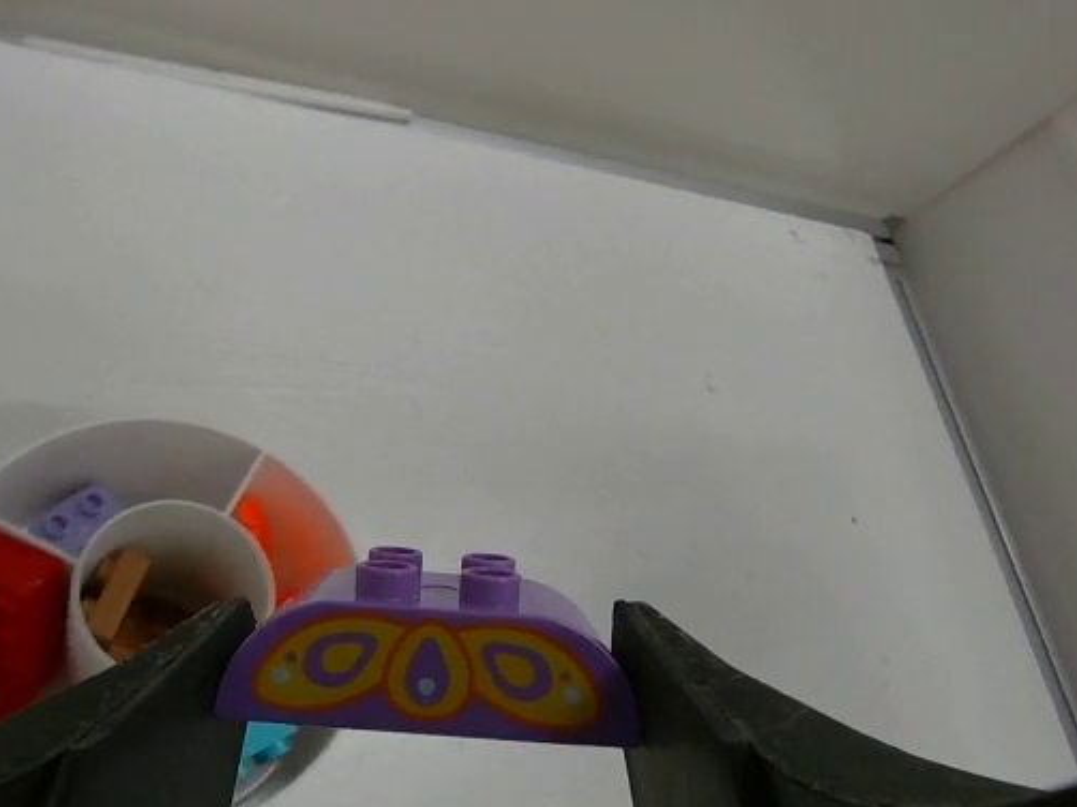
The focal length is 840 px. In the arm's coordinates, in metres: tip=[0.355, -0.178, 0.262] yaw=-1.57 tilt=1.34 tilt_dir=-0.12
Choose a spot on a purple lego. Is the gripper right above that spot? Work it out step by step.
Purple lego: pixel (67, 524)
Where the gripper would land: (430, 618)
Gap right in the picture ~ -0.065 m
Gap up in the picture ~ 0.075 m
Picture right, in the arm's axes = (cos(yaw), sin(yaw)) = (cos(-1.57), sin(-1.57)) = (0.001, -1.000)
Picture up, in the arm's axes = (-sin(yaw), cos(yaw)) = (1.000, 0.001)
Move = gap right * picture right + gap up * picture up = -0.065 * (0.001, -1.000) + 0.075 * (1.000, 0.001) = (0.075, 0.065) m
Goal = tip + move = (0.355, -0.178) + (0.075, 0.065) = (0.430, -0.113) m
Distance to move = sqrt(0.075**2 + 0.065**2) = 0.099 m
Lined up (within 0.02 m)? 0.099 >= 0.02, so no
